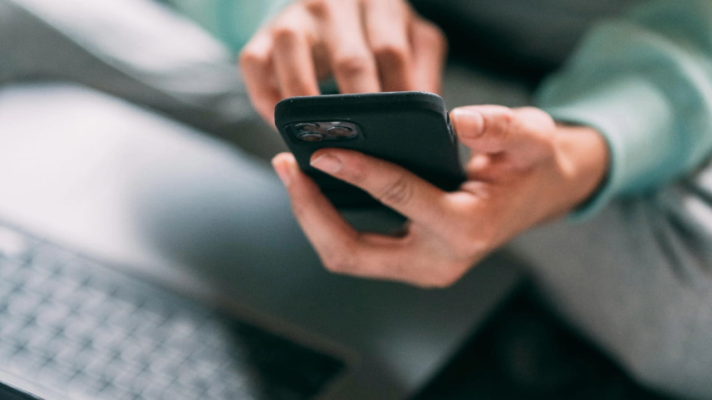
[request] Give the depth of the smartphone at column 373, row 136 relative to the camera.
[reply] 382 mm.
